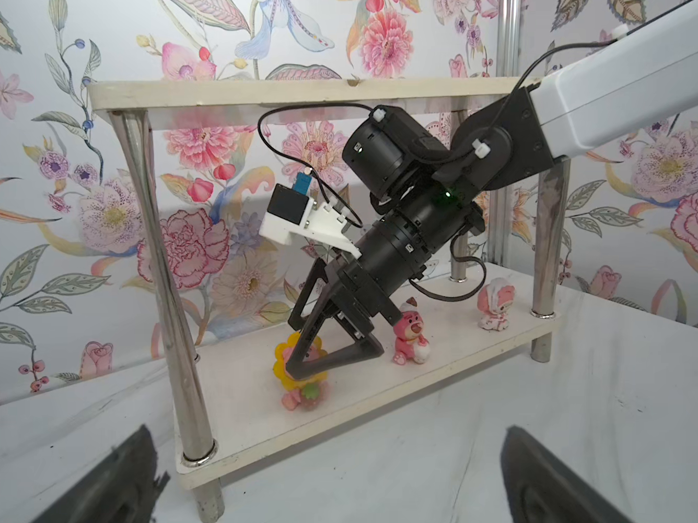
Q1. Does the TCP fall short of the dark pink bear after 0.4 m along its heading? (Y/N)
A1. N

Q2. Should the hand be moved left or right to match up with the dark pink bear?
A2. right

